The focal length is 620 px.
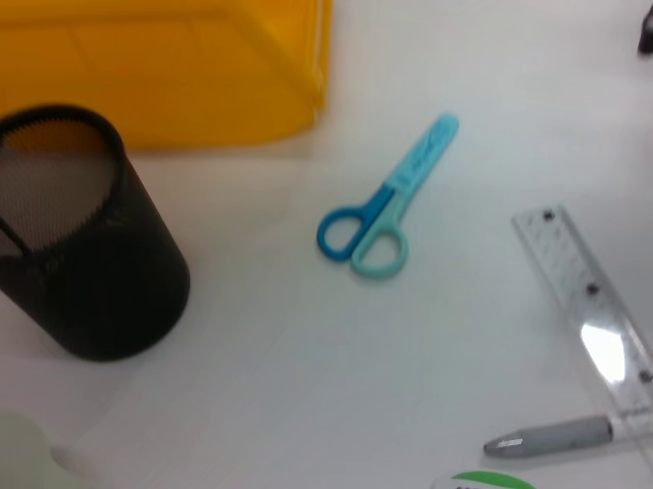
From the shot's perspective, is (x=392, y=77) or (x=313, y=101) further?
(x=392, y=77)

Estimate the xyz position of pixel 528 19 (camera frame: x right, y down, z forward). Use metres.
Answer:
(0.143, -0.157, 0.433)

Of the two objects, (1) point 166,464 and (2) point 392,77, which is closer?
(1) point 166,464

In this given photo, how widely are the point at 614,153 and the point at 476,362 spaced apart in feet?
0.52

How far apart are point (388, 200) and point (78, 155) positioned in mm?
167

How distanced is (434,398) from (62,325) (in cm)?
18.0

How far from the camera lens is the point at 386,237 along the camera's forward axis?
352 millimetres

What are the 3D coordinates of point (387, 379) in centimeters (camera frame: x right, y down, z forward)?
(3.3, 6.6, 30.9)

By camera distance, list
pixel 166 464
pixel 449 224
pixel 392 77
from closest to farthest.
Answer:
1. pixel 166 464
2. pixel 449 224
3. pixel 392 77

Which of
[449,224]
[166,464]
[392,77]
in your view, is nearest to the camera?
[166,464]

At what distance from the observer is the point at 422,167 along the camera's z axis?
0.37 metres

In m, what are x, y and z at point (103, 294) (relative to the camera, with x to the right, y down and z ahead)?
(-0.098, 0.022, 0.282)

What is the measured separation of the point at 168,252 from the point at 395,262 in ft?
0.39

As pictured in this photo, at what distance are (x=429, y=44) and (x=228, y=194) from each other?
177 millimetres

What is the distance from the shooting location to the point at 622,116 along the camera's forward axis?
0.38 metres

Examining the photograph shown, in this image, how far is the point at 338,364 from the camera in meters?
0.32

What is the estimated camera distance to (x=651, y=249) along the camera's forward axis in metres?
0.33

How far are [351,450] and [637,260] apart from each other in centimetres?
18.0

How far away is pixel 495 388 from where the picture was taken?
301mm

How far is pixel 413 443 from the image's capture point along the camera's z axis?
29.1cm

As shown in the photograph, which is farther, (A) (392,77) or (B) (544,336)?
(A) (392,77)

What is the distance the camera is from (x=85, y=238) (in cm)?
24.9

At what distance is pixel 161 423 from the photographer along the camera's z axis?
0.31m
